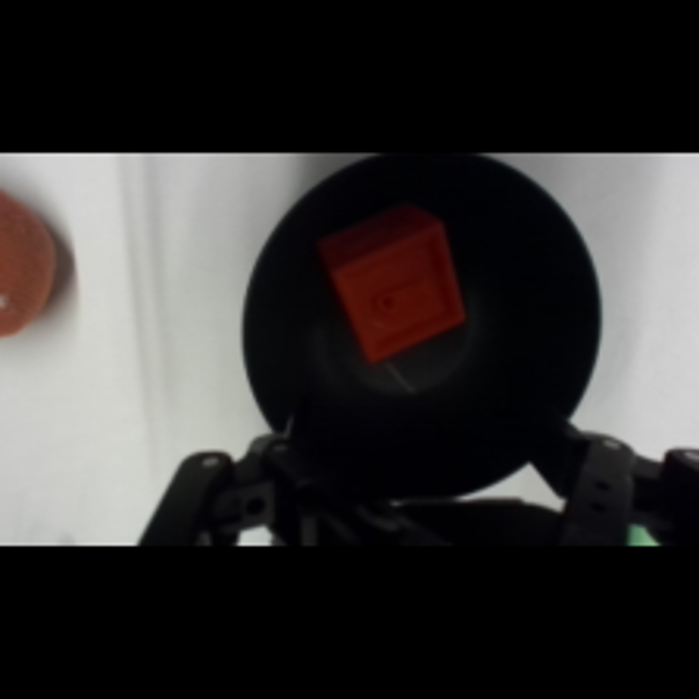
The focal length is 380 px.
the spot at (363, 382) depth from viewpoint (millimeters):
253
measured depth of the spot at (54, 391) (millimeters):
253
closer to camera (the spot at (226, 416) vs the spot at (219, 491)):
spot at (219, 491)
